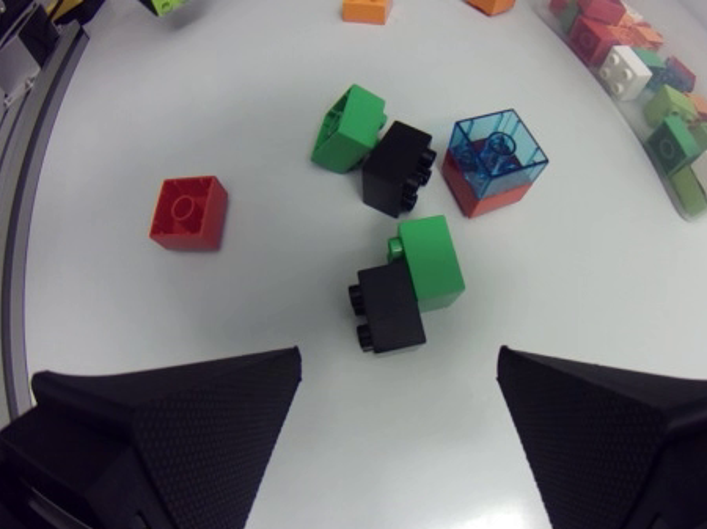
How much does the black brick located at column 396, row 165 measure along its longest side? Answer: 1.6 in
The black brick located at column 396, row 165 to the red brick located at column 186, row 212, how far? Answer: 4.2 in
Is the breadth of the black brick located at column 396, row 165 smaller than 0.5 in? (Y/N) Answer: N
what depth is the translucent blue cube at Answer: 5.7 in
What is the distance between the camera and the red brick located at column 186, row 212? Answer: 6.0 in
